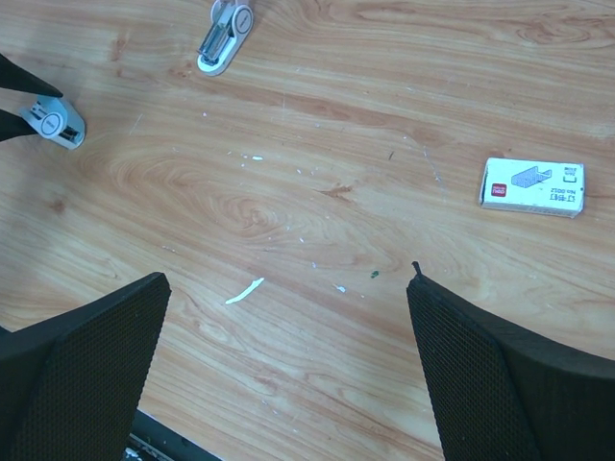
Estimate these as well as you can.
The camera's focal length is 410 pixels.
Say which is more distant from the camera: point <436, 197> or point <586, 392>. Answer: Point <436, 197>.
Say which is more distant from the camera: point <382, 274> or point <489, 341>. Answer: Point <382, 274>.
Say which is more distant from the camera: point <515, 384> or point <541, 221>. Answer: Point <541, 221>.
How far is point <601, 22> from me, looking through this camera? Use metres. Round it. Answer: About 0.29 metres.
